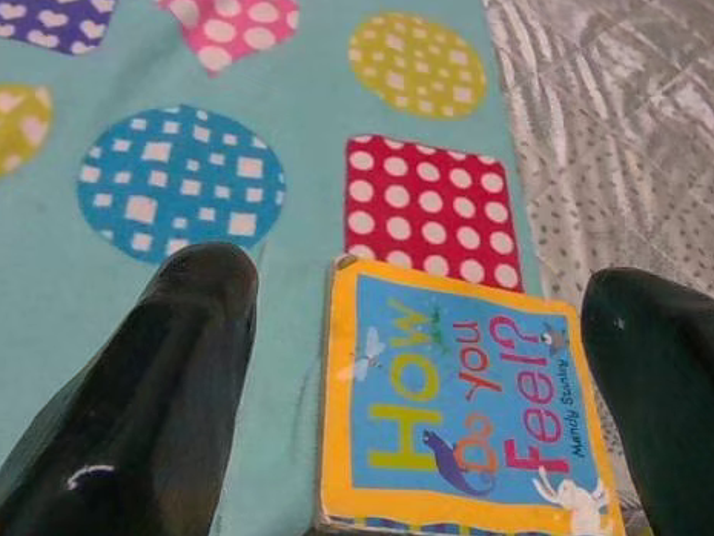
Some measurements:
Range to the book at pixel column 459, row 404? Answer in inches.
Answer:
14.9
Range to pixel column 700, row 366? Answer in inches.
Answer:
2.7
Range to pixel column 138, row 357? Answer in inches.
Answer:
2.7
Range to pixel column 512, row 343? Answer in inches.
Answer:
16.4
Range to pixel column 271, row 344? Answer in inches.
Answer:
14.4
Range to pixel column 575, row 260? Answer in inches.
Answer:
19.3
